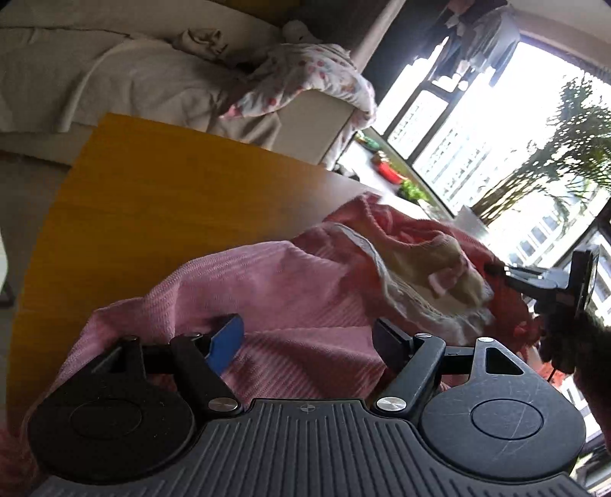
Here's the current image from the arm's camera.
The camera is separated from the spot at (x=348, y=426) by 5.5 cm.
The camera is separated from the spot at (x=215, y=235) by 20.9 cm.
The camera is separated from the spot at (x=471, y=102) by 220.9 cm.
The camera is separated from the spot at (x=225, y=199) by 24.6 cm.
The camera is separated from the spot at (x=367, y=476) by 4.3 cm.
